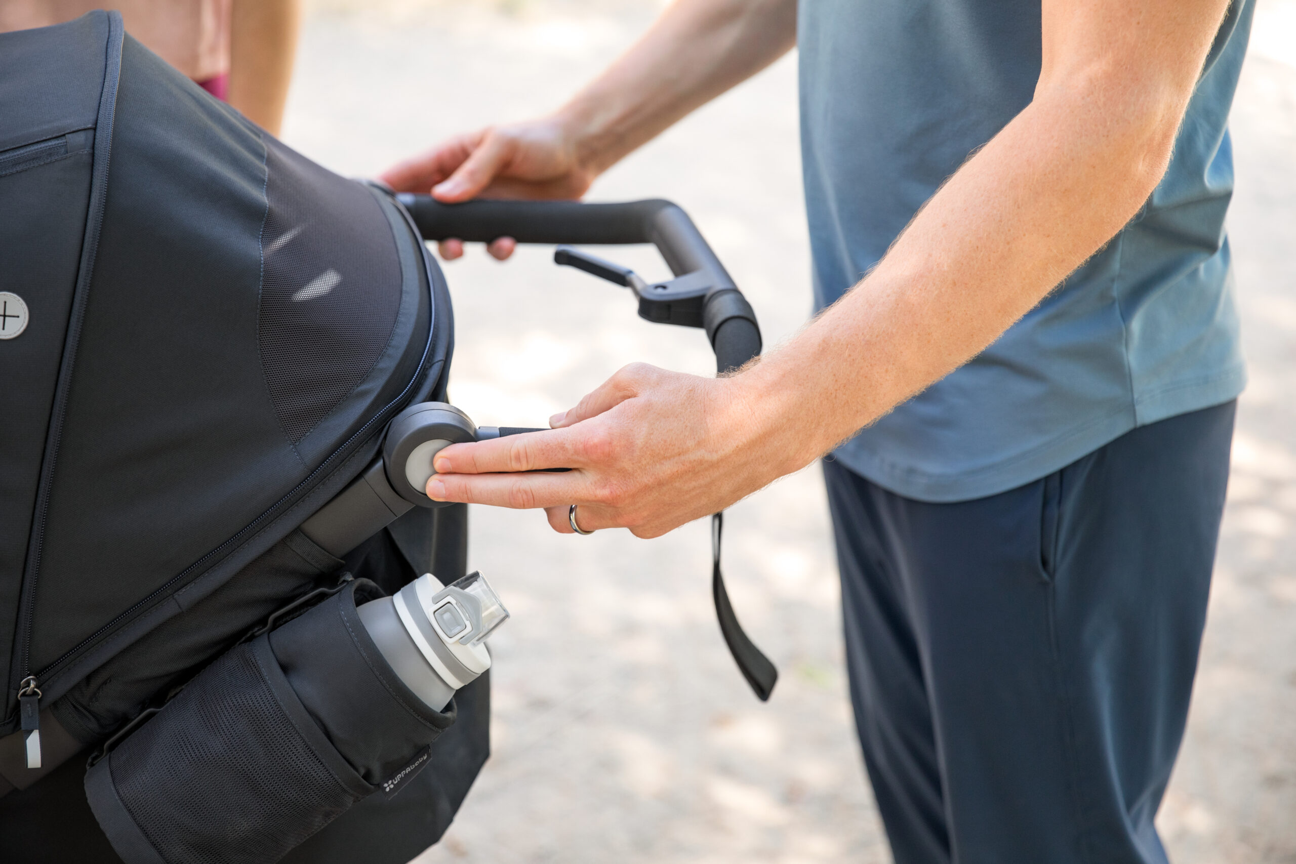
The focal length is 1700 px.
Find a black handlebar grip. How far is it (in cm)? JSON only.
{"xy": [573, 228], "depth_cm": 130.4}
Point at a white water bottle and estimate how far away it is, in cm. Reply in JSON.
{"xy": [436, 633], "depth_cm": 98.0}
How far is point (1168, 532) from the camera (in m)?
1.155
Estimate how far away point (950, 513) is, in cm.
117.2
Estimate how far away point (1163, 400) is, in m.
1.136
